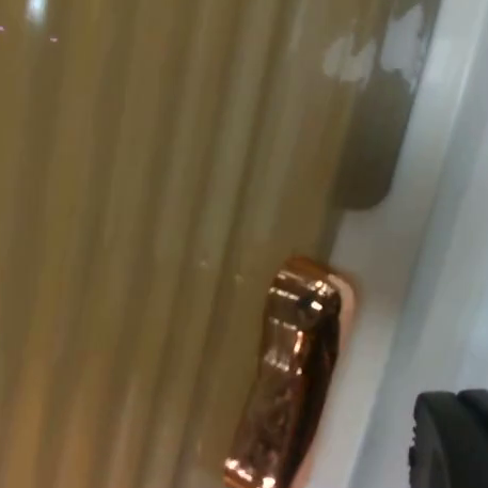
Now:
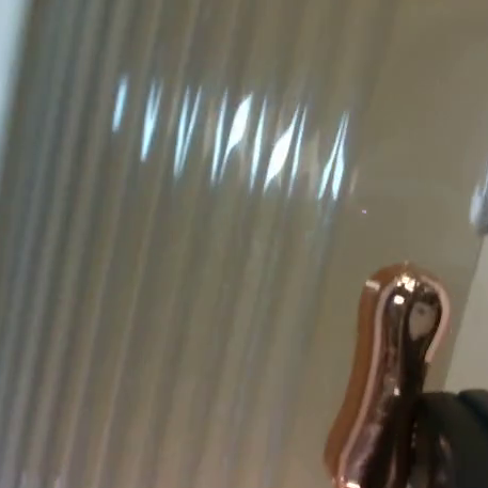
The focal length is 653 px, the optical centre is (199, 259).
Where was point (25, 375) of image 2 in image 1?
out of view
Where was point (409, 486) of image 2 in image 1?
on the gripper
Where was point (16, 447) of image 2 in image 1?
out of view
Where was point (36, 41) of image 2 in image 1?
out of view
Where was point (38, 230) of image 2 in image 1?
out of view
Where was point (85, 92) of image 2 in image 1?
out of view
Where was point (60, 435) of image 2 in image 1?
out of view
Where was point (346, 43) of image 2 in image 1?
out of view
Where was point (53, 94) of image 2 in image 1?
out of view
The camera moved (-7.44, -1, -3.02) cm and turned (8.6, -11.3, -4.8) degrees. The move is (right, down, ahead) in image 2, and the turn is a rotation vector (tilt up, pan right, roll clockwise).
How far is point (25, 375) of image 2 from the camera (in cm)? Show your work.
In image 1: out of view, so can't triangulate
Estimated depth: about 45.9 cm
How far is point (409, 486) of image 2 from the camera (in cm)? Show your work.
In image 1: it moves with the camera, so can't triangulate
Estimated depth: about 12.1 cm
